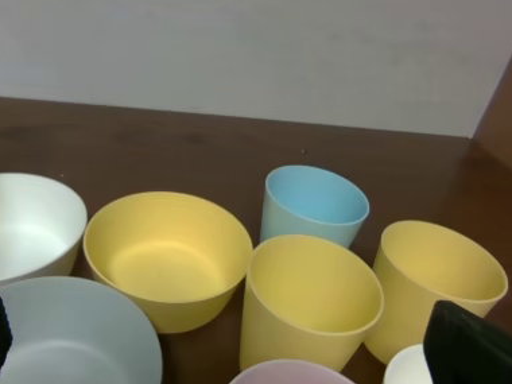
- Scanning this photo from bottom to top, which of the yellow cup near (314, 290) or the blue cup near (317, 204) do you reach last? Format: JSON
- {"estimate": "the blue cup"}
- With y measured downward from the top of the image, whose center has the higher y number, the yellow cup near (314, 290) or the blue cup near (317, 204)? Format: JSON
- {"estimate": "the yellow cup"}
